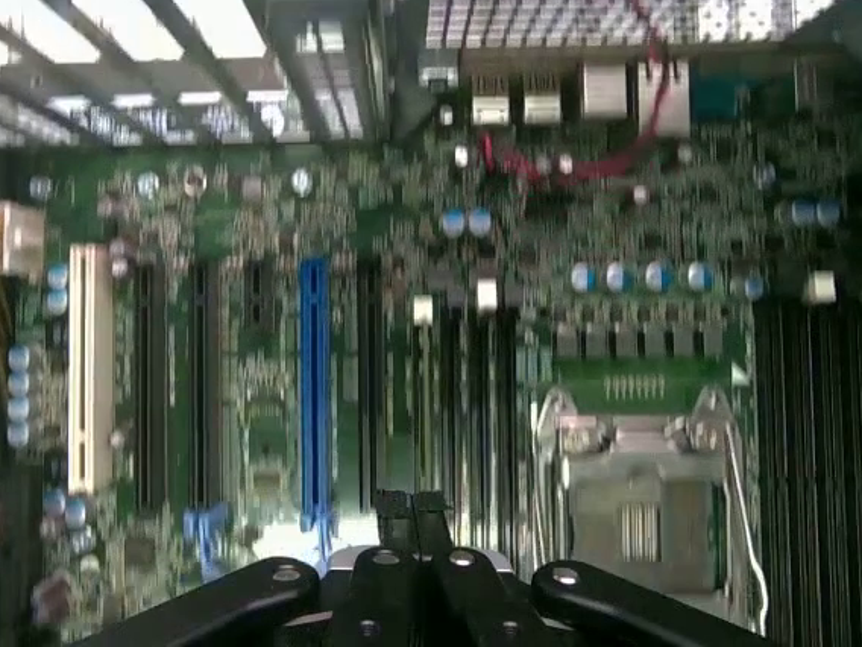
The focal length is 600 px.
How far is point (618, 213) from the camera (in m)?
0.220
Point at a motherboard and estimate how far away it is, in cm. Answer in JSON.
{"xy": [269, 336], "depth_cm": 22.2}
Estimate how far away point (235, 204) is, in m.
0.225
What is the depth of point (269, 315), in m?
0.222
